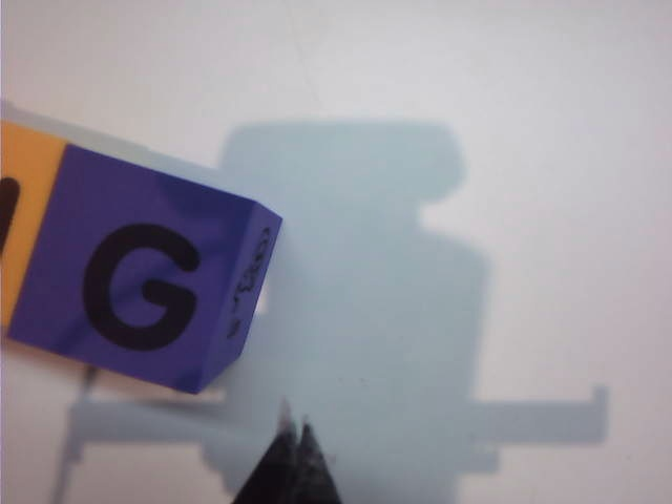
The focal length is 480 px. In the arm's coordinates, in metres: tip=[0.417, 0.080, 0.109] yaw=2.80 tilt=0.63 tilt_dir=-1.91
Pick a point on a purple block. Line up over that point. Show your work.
Purple block: pixel (148, 267)
Going straight down, the gripper lands at: (320, 371)
Gap right in the image: about -0.042 m
Gap up in the image: about 0.034 m
Image right, in the arm's axes = (cos(yaw), sin(yaw)) = (cos(2.80), sin(2.80)) = (-0.942, 0.335)
Image up, in the arm's axes = (-sin(yaw), cos(yaw)) = (-0.335, -0.942)
Move = gap right * image right + gap up * image up = -0.042 * (-0.942, 0.335) + 0.034 * (-0.335, -0.942) = (0.028, -0.046) m
Goal = tip + move = (0.417, 0.080) + (0.028, -0.046) = (0.445, 0.034) m
Distance to move = sqrt(0.028^2 + (-0.046)^2) = 0.054 m
Lined up already (within 0.02 m)? 0.054 >= 0.02, so no
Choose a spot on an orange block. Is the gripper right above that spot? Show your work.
Orange block: pixel (32, 152)
Going straight down, the gripper lands at: (320, 371)
Gap right in the image: about -0.072 m
Gap up in the image: about 0.062 m
Image right, in the arm's axes = (cos(yaw), sin(yaw)) = (cos(2.80), sin(2.80)) = (-0.942, 0.335)
Image up, in the arm's axes = (-sin(yaw), cos(yaw)) = (-0.335, -0.942)
Move = gap right * image right + gap up * image up = -0.072 * (-0.942, 0.335) + 0.062 * (-0.335, -0.942) = (0.047, -0.083) m
Goal = tip + move = (0.417, 0.080) + (0.047, -0.083) = (0.464, -0.003) m
Distance to move = sqrt(0.047^2 + (-0.083)^2) = 0.095 m
Lined up (within 0.02 m)? 0.095 >= 0.02, so no
